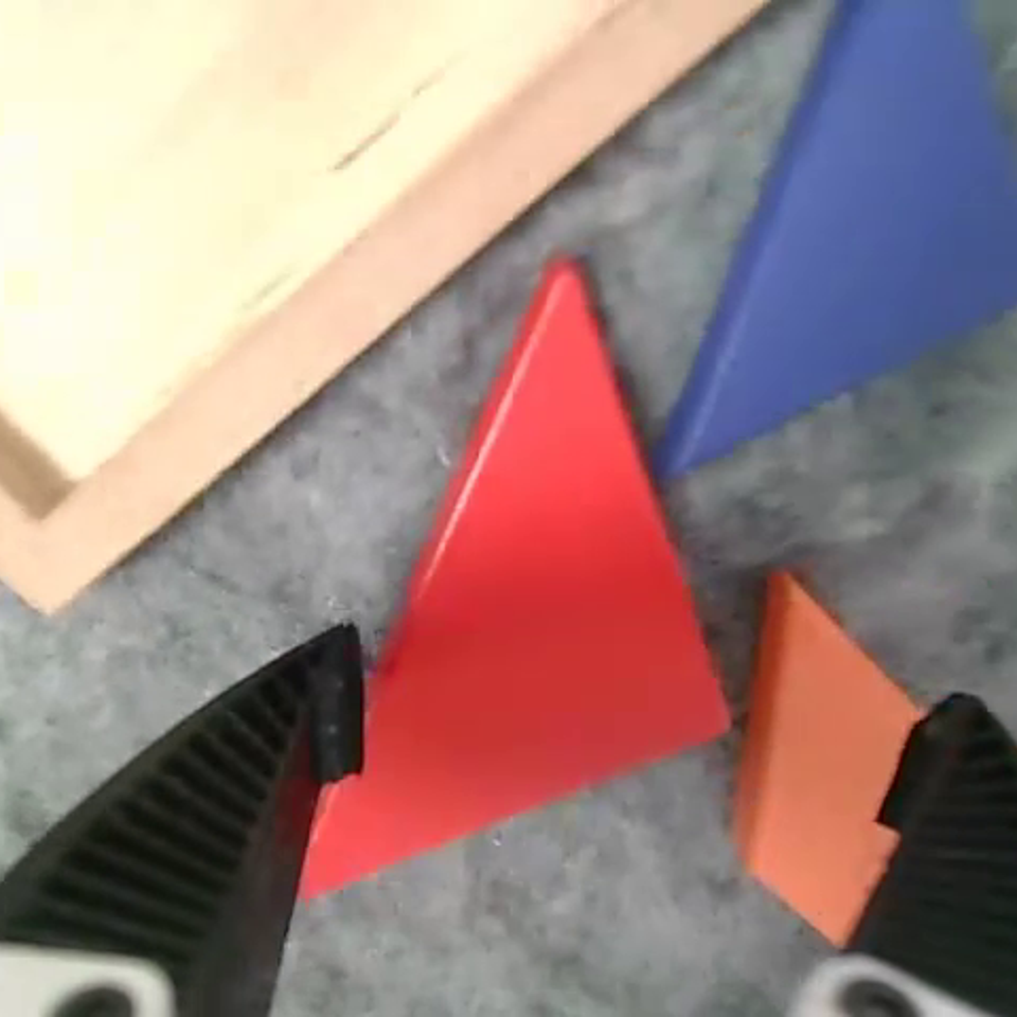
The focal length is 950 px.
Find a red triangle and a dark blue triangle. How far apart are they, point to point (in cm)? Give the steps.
Red triangle: at (549, 615), depth: about 12.4 cm
Dark blue triangle: at (878, 236), depth: about 11.0 cm
Difference across the image: about 5.7 cm
Depth difference = 12.4 - 11.0 = 1.4 cm
Distance = sqrt(difference across the image^2 + depth difference^2) = sqrt(5.7^2 + 1.4^2) = 5.9 cm
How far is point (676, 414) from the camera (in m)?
0.121
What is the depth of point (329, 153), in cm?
11.0
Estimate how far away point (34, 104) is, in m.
0.107
